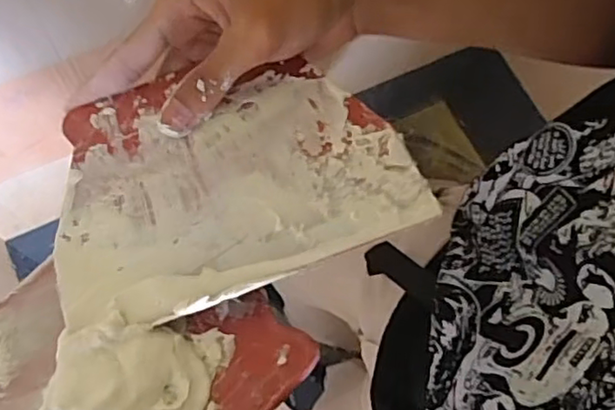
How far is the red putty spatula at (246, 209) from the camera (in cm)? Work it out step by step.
Endpoints: (52, 256), (398, 133)
Physical size ≈ 18.1 cm
Apparent size = √((398 - 52)² + (256 - 133)²) = 367 px
Focal length ≈ 620 px
Distance from the camera = focal length × physical size / apparent size = 620 × 18.1 / 367 = 30.6 cm
